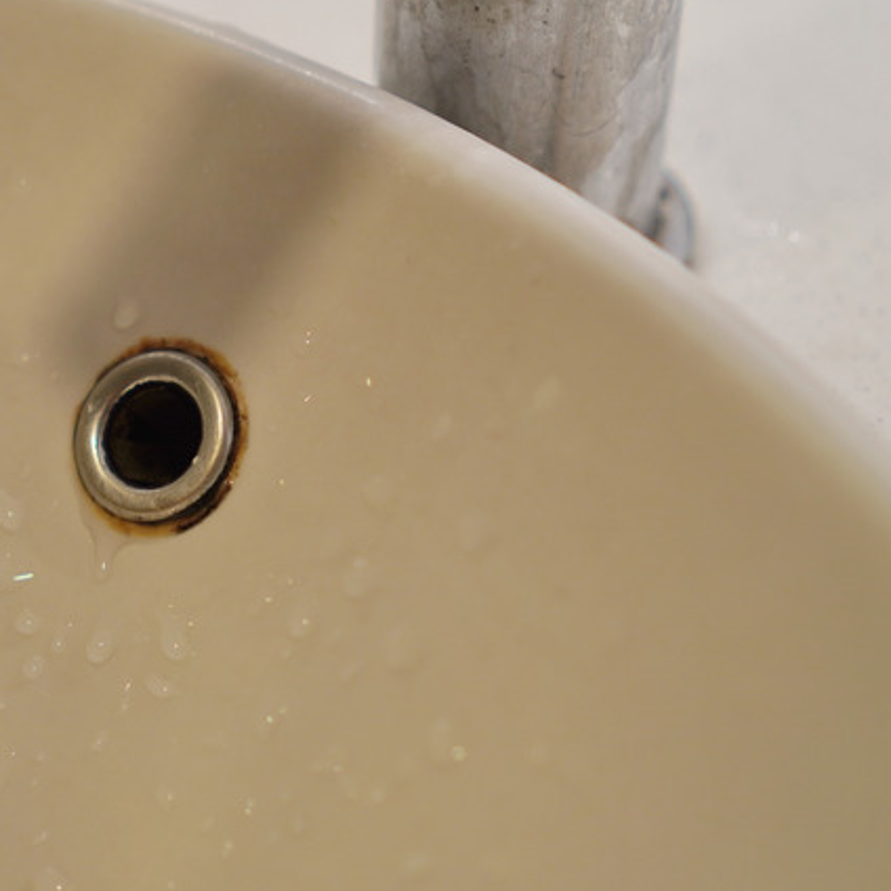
range delta the spot at pixel <249, 255> minus the spot at pixel <654, 602> = 0.044 m
Distance (the spot at pixel <578, 238>, the chrome overflow drain ring @ <158, 438>) = 0.083 m
measured depth of the chrome overflow drain ring = 0.315 m
depth of the spot at pixel <578, 238> = 0.269 m
